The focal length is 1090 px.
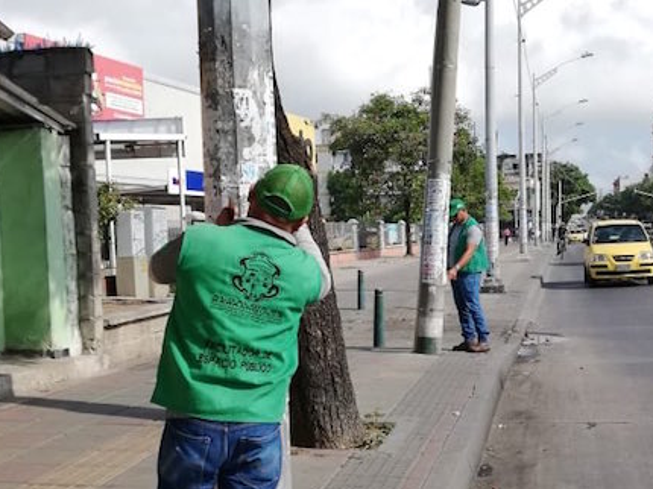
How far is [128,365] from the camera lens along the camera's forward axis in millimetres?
12145

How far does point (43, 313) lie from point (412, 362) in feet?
13.0

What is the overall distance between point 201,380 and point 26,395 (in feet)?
22.2

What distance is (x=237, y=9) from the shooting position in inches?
162

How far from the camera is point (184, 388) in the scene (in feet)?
11.2

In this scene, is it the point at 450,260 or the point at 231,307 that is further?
the point at 450,260

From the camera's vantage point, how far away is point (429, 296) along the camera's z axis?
41.9 feet

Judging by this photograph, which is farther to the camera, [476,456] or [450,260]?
[450,260]

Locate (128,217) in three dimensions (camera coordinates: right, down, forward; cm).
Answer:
(-299, -39, 1665)

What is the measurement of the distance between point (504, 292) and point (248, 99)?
2017 cm

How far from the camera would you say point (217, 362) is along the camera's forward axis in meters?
3.40

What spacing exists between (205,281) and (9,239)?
26.2ft

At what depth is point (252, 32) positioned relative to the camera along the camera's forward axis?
163 inches

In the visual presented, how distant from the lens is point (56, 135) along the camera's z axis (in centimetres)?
1099

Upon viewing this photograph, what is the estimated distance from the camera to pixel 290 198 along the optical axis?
11.7 ft

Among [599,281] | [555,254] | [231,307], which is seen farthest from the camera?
[555,254]

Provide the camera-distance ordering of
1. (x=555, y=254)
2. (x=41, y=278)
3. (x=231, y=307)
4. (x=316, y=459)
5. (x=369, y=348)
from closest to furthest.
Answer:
(x=231, y=307) < (x=316, y=459) < (x=41, y=278) < (x=369, y=348) < (x=555, y=254)

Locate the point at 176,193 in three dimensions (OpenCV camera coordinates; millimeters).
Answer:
(-3158, -1061, 23325)

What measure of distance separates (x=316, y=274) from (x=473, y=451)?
4.32m

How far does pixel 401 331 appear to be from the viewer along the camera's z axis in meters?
15.9

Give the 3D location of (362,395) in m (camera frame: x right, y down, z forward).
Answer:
(0.32, 1.35, 9.65)

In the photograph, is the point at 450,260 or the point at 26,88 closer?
the point at 26,88

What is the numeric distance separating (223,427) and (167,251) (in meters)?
0.60
